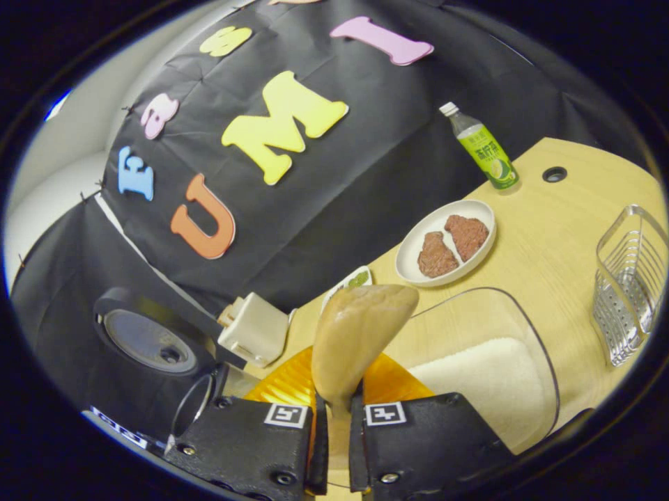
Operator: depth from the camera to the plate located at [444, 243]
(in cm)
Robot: 37.1 cm
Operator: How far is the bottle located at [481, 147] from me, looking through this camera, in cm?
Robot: 27.9 cm
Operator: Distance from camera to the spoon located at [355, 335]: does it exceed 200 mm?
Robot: No
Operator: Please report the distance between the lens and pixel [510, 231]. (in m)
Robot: 0.267 m
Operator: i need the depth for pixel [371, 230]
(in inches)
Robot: 24.6 in
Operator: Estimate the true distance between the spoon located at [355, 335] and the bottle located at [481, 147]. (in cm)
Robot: 39.1 cm
